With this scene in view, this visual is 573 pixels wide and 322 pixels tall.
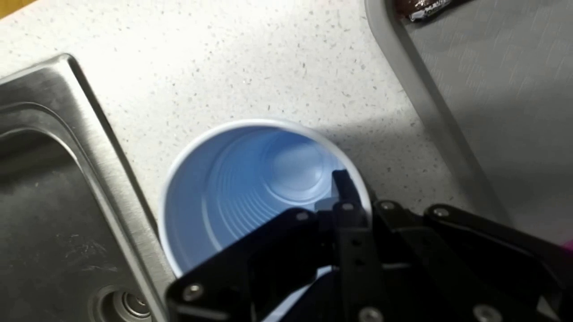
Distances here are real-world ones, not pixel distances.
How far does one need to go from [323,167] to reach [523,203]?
0.139 metres

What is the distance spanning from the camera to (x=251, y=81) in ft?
0.763

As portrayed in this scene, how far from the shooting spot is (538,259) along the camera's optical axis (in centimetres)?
9.6

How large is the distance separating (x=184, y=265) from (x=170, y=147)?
4.94 inches

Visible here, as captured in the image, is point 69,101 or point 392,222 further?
point 69,101

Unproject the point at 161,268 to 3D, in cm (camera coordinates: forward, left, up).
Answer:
(28.0, 10.8, -9.1)

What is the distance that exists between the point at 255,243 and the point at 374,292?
0.138 feet

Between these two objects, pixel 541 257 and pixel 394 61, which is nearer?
pixel 541 257

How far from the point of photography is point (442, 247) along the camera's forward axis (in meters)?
0.096

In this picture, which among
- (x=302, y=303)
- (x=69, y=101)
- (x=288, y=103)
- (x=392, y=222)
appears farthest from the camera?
(x=69, y=101)

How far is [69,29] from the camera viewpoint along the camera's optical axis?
244mm

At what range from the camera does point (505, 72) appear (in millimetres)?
207

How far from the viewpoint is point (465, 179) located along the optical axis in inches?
8.84

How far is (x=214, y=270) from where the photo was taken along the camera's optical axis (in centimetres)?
9.4

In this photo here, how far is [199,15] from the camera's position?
0.745 feet

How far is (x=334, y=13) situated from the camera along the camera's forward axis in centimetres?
21.4

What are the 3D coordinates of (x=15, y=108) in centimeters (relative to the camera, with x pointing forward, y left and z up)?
(26.2, 21.8, 4.3)

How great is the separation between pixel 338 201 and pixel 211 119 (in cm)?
14.3

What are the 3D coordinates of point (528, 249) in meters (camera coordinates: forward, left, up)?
(0.101, -0.074, -0.027)

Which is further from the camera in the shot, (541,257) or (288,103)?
(288,103)

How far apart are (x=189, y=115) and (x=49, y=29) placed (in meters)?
0.123

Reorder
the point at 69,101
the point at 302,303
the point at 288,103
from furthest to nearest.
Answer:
the point at 69,101
the point at 288,103
the point at 302,303

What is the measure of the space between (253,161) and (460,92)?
142 millimetres
